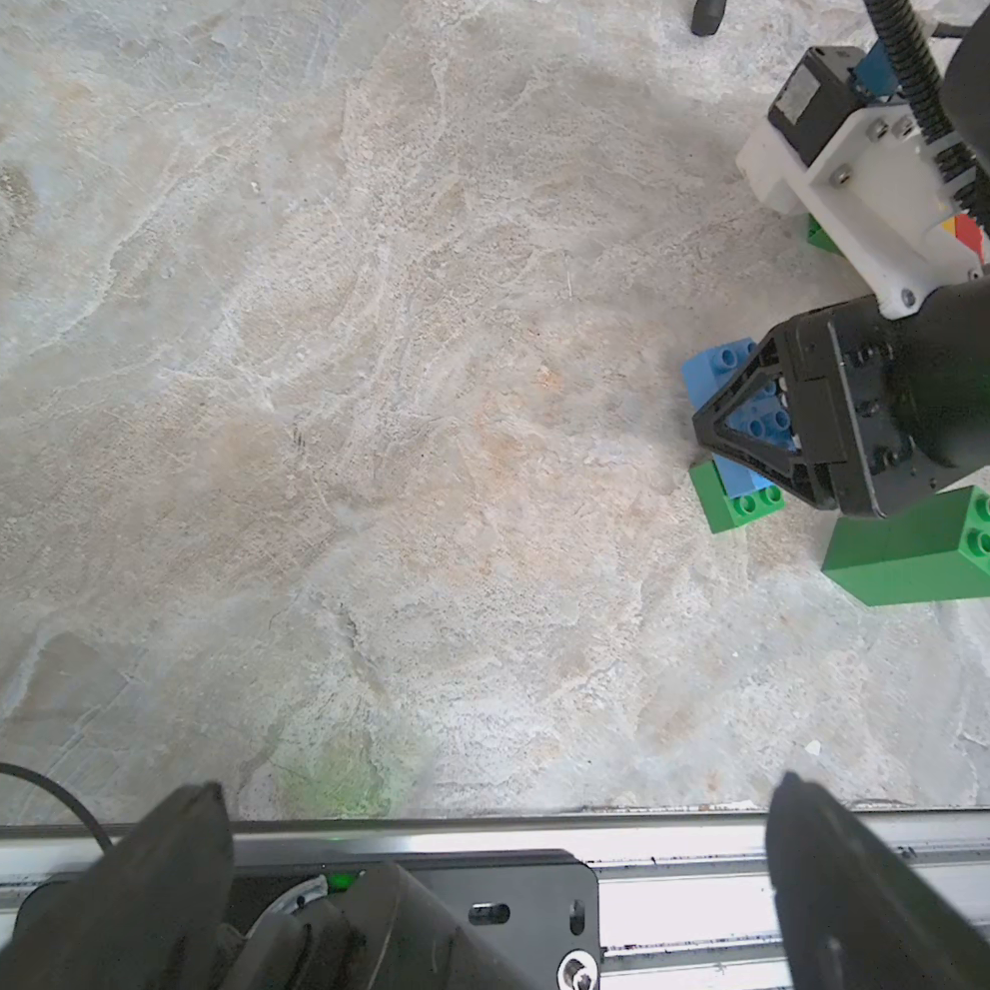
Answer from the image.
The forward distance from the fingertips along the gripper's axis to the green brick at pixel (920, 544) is 17.2 centimetres.
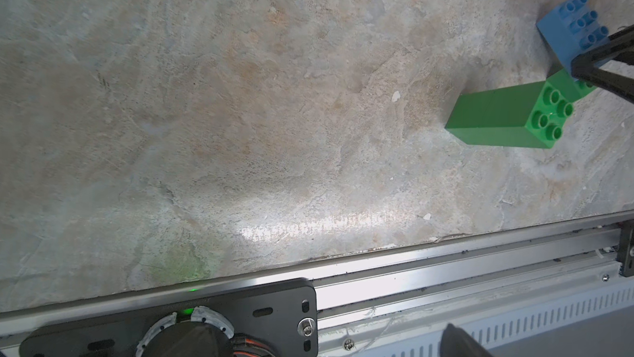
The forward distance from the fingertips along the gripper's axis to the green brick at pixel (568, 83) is 21.1 centimetres.
